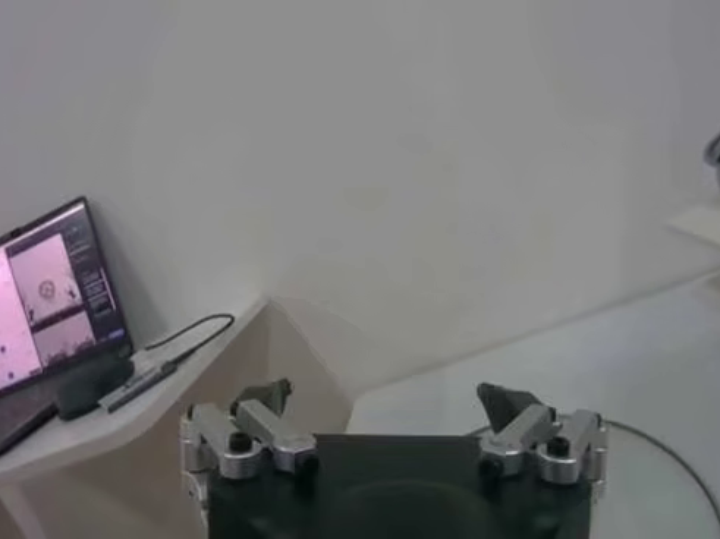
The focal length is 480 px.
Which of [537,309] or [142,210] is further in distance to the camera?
[142,210]

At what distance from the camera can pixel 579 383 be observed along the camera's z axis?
53.6 cm

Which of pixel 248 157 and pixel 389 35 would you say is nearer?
pixel 389 35

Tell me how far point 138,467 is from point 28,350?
28.9 cm

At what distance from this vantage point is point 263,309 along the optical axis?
749mm

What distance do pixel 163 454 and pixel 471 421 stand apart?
0.59 meters

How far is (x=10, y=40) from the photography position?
2.288 ft

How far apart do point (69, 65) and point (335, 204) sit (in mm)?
431

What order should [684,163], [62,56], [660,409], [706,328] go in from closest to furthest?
[660,409] < [706,328] < [684,163] < [62,56]

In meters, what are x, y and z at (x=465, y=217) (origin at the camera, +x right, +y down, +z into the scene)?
(0.144, -0.071, 0.656)

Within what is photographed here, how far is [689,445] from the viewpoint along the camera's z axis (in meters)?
0.40

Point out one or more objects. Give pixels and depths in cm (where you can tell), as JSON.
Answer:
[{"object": "glass cover", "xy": [660, 485]}, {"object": "laptop", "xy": [22, 309], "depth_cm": 76.5}]

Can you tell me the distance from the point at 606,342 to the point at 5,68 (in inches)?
36.11

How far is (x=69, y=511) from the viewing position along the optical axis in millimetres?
936

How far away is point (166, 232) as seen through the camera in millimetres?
740

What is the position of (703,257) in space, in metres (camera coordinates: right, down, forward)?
(0.446, -0.016, 0.614)

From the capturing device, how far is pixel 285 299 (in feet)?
2.42

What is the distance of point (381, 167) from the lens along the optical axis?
2.155ft
